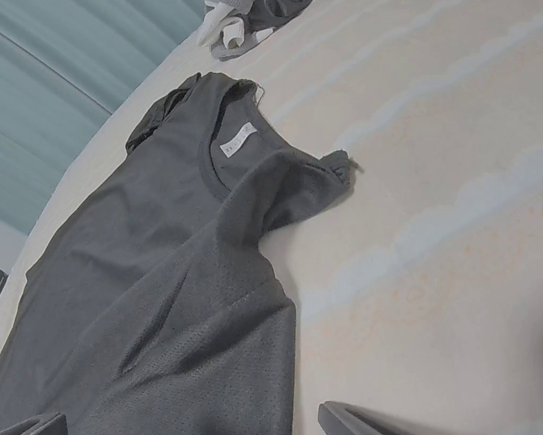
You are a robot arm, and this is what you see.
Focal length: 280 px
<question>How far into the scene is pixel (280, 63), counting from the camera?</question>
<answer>Its depth is about 28.4 centimetres.</answer>
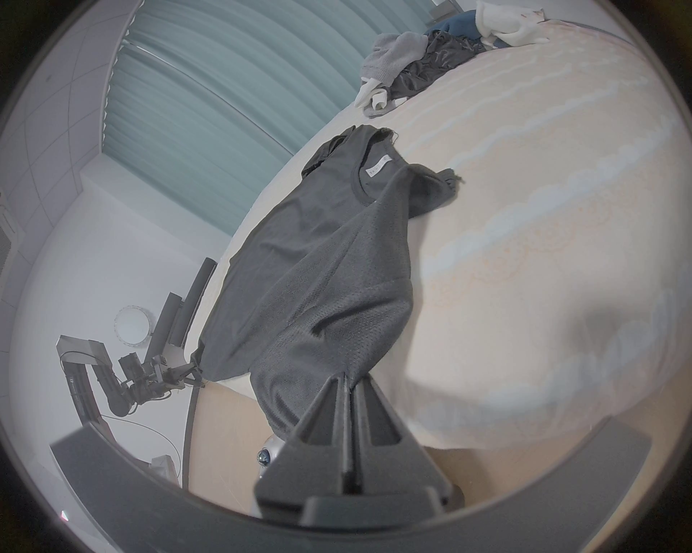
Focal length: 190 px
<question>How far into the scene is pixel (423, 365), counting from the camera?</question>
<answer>Its depth is about 8.3 centimetres.</answer>
